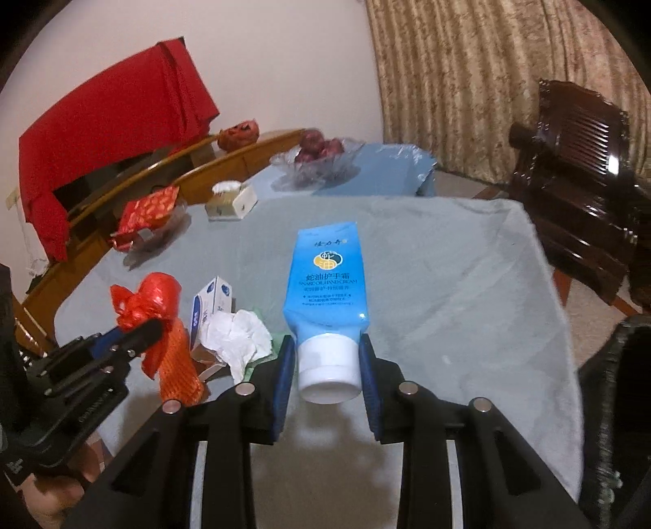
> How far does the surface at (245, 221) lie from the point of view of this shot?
about 557 mm
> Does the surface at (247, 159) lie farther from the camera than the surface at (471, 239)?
yes
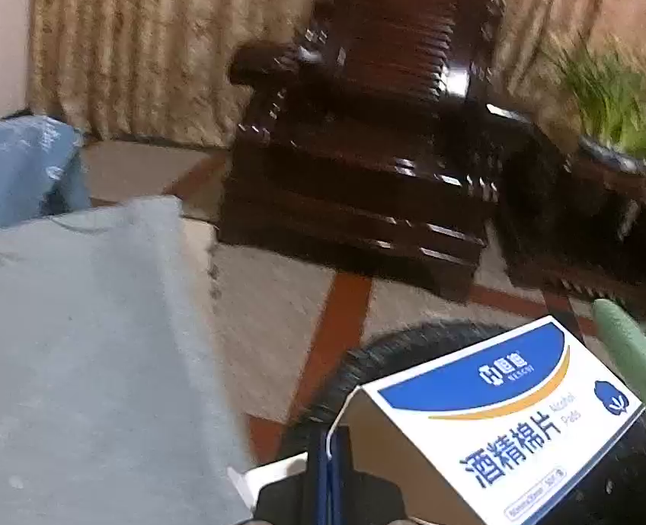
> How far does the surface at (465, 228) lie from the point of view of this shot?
about 1294 mm
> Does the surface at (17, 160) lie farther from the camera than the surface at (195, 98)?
no
